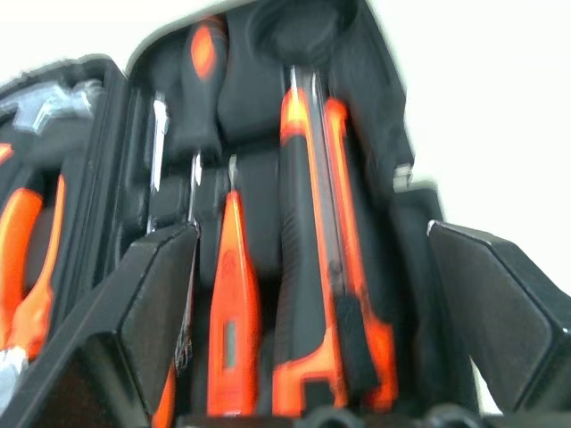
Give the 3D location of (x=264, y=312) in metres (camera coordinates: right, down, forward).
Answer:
(-0.007, 0.036, 0.128)

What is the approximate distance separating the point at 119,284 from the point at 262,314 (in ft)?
0.23

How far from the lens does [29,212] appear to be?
182mm

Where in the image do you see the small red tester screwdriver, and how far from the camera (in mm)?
[231,303], 126 mm

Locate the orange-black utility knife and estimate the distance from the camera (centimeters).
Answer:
(312, 250), 11.7 centimeters

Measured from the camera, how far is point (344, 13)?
0.17 meters

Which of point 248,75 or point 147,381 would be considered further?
point 248,75

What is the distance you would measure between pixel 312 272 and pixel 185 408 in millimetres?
68

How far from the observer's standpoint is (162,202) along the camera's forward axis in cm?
15.4

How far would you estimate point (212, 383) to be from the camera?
118mm

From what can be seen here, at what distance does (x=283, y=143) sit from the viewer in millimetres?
143

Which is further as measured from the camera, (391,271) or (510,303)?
(391,271)

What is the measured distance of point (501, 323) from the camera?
0.229ft

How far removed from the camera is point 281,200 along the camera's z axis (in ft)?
0.45

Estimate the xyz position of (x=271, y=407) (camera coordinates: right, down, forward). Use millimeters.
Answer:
(-4, 61, 110)

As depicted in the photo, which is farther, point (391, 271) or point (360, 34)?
point (360, 34)

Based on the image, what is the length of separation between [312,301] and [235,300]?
31mm

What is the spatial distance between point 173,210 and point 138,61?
4.21 inches

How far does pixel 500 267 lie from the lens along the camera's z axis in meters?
0.07
